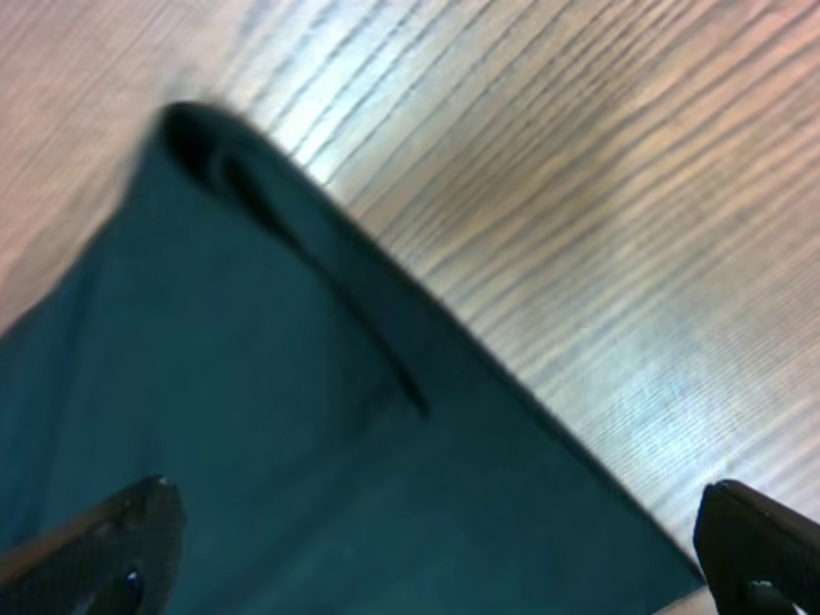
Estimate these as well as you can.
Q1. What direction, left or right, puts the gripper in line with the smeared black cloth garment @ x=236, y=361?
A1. Left.

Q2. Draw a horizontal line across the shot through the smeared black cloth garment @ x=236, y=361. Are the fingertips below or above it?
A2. Below.

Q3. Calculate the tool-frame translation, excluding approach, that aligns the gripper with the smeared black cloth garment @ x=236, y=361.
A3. Left: 9.2 cm / down: 5.6 cm.

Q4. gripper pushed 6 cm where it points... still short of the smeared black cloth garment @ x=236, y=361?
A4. Yes.

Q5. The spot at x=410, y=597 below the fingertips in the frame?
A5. Yes.

